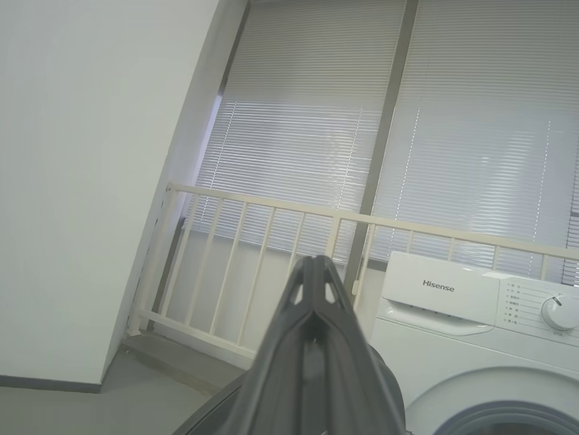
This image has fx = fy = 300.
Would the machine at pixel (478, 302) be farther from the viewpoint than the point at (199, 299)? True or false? false
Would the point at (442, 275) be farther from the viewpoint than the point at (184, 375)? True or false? false
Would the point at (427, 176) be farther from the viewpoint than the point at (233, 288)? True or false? false
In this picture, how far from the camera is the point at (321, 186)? 1.6 meters
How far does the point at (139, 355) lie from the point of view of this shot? 1.6 meters
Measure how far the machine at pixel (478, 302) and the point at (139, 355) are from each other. 1.7 meters
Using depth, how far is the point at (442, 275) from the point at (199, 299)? 1.5 meters
